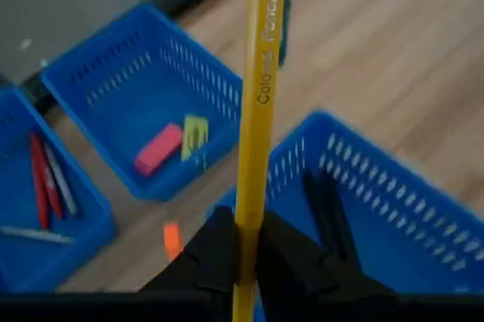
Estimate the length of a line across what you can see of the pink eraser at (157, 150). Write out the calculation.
Real size ~ 5.0 cm
Opposite edges: (137, 170), (180, 129)
Size in the image = sqrt((180 - 137)**2 + (170 - 129)**2) = 59 px
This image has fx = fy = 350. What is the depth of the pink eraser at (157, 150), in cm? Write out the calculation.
Depth = focal length * real size / size in the image = 350 * 5.0 / 59 = 29.7 cm
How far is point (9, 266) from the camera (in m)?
0.273
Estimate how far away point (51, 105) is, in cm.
33.6
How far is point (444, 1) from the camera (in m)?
0.342
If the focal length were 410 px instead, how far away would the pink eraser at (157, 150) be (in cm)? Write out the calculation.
Depth = focal length * real size / size in the image = 410 * 5.0 / 59 = 34.7 cm
